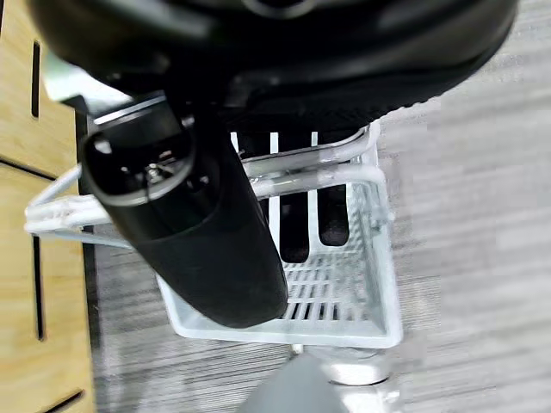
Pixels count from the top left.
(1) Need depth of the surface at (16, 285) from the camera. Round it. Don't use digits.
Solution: Forty-four centimetres.
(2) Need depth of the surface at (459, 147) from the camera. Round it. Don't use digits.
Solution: Sixty centimetres.
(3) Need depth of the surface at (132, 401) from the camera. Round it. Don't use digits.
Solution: Sixty centimetres.
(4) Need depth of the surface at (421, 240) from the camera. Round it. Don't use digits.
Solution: Fifty-eight centimetres.
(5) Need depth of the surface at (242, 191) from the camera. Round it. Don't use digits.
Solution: Six centimetres.
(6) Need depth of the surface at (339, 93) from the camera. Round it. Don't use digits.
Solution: Five centimetres.
